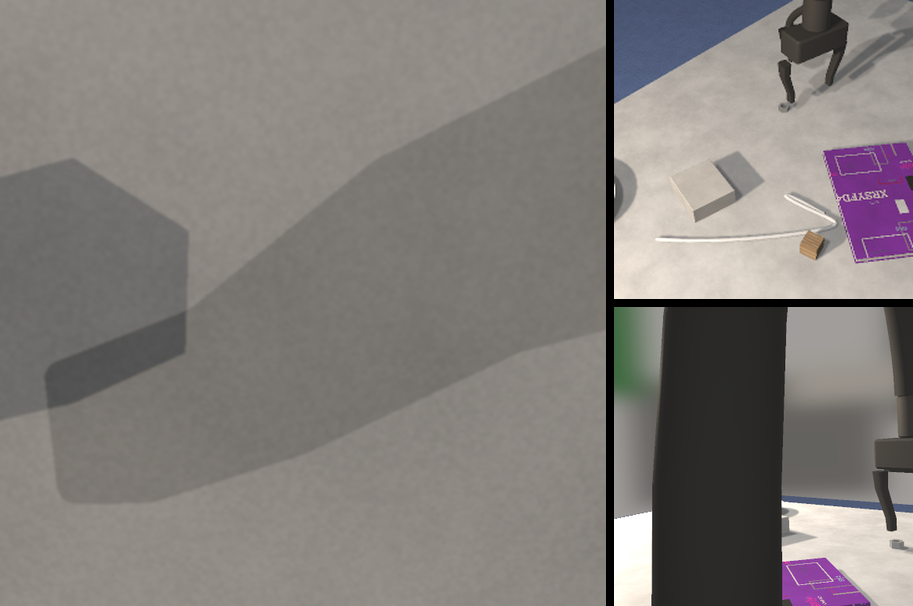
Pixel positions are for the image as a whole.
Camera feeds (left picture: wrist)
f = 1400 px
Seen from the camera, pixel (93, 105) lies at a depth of 12 cm.
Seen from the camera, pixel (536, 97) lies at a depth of 11 cm.
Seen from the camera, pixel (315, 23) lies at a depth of 11 cm.
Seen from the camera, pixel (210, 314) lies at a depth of 12 cm.
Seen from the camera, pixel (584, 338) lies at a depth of 12 cm.
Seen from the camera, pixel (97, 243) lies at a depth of 12 cm.
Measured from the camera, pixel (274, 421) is 13 cm away.
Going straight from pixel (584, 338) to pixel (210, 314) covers 3 cm.
